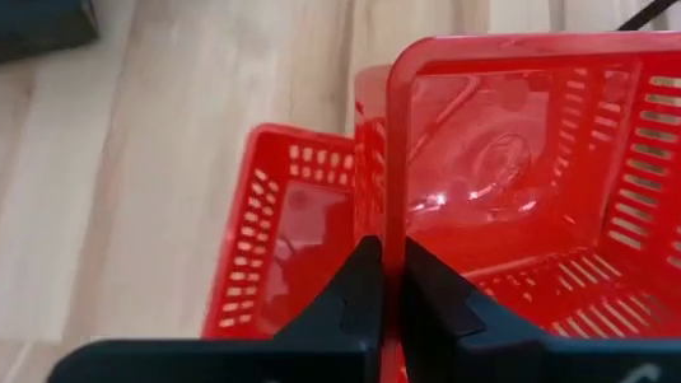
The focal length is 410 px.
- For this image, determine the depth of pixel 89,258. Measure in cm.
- 22.5 centimeters
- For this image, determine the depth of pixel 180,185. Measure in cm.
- 23.5 centimeters
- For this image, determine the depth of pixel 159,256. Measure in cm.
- 22.7 centimeters
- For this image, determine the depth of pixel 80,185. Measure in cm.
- 23.1 centimeters
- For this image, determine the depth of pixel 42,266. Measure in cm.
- 22.2 centimeters
